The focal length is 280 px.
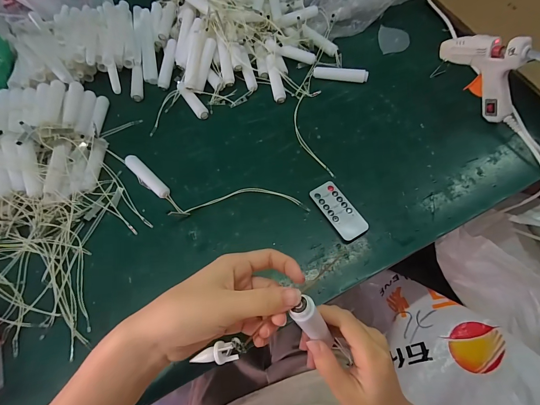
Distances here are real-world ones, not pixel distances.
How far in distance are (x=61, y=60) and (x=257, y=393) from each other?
681 mm

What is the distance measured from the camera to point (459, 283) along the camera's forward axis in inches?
24.77

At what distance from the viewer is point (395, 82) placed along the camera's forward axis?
1.606 ft

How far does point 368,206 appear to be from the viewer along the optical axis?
1.256 ft

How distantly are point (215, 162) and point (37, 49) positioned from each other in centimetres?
37.1

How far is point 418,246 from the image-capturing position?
1.151 feet

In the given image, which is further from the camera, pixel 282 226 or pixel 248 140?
pixel 248 140

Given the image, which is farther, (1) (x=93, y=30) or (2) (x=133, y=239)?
(1) (x=93, y=30)

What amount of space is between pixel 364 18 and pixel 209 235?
1.640 ft

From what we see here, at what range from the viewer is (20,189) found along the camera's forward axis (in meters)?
0.391

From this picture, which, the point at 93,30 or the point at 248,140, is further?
the point at 93,30

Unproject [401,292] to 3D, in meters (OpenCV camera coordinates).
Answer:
(0.296, 0.202, 0.639)

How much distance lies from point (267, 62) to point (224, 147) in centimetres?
17.5

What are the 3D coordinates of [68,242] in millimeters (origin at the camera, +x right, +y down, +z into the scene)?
(-267, 53, 378)

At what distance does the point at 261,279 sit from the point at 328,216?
157 mm

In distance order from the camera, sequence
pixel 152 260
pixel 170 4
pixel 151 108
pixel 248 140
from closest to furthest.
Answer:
1. pixel 152 260
2. pixel 248 140
3. pixel 151 108
4. pixel 170 4

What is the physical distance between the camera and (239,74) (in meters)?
0.500

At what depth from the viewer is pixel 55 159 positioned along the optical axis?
0.406 meters

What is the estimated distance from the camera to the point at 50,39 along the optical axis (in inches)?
19.55

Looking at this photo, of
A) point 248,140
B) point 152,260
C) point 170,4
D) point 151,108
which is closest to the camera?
point 152,260

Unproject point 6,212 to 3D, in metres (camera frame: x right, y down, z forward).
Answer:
(-0.349, 0.013, 0.378)

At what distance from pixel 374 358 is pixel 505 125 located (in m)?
0.409

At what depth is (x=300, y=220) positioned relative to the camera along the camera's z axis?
1.236 ft
